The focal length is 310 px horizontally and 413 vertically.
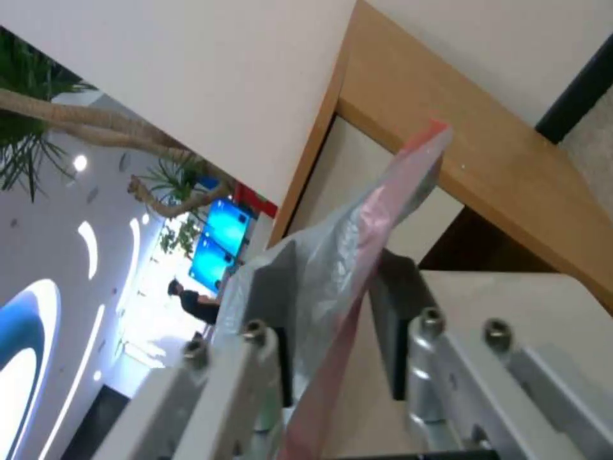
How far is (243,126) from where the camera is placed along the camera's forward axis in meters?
0.73

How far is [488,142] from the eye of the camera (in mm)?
412

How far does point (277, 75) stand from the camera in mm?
660

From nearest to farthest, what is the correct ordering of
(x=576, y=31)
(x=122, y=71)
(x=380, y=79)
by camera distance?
(x=380, y=79)
(x=576, y=31)
(x=122, y=71)

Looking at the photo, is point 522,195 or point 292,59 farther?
point 292,59

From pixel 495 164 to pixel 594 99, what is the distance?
386 mm

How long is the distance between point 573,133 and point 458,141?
1.363ft

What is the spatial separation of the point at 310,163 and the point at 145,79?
60.7 cm

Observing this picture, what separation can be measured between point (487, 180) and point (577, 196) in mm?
246

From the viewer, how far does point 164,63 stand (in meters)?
0.70

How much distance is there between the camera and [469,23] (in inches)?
21.81

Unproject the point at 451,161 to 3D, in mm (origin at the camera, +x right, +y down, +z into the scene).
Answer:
(150, -55, 325)

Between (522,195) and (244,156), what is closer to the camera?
(522,195)

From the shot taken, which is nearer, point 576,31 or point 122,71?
point 576,31

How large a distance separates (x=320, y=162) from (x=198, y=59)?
48.8cm

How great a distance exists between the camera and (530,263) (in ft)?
1.58

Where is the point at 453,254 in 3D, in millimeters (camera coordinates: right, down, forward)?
(321, 38, 689)

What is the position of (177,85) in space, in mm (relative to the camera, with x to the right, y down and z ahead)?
(-302, -254, 718)

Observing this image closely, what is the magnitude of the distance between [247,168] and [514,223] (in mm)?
609

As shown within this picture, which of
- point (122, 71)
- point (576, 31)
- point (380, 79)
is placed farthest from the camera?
point (122, 71)

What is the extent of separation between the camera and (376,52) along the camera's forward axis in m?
0.41

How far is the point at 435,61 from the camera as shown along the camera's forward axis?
0.52 metres

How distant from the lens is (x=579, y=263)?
332 millimetres
